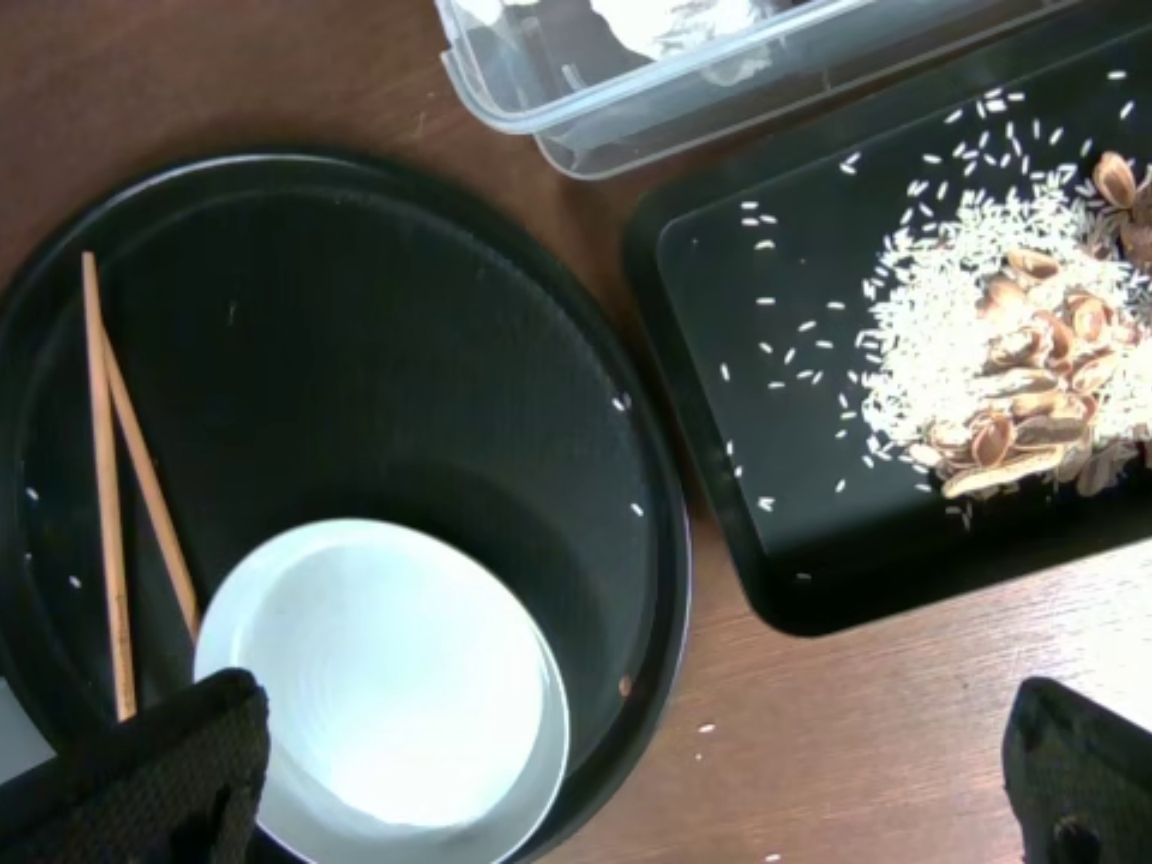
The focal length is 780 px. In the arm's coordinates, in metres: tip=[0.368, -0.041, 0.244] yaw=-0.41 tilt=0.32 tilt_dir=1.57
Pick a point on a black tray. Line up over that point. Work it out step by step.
Black tray: pixel (860, 553)
Spot straight below the gripper: (709, 432)
Offset right in the picture ≈ 0.065 m
Offset up in the picture ≈ -0.052 m
Picture right, in the arm's axes = (cos(yaw), sin(yaw)) = (cos(-0.41), sin(-0.41)) = (0.917, -0.399)
Picture up, in the arm's axes = (-sin(yaw), cos(yaw)) = (0.399, 0.917)
Move = offset right · picture right + offset up · picture up = 0.065 · (0.917, -0.399) + (-0.052) · (0.399, 0.917) = (0.039, -0.074) m
Goal = tip + move = (0.368, -0.041) + (0.039, -0.074) = (0.407, -0.115) m
Distance to move = √(0.039² + (-0.074)²) = 0.084 m
Lined up to begin with (within 0.02 m)? 0.084 ≥ 0.02, so no
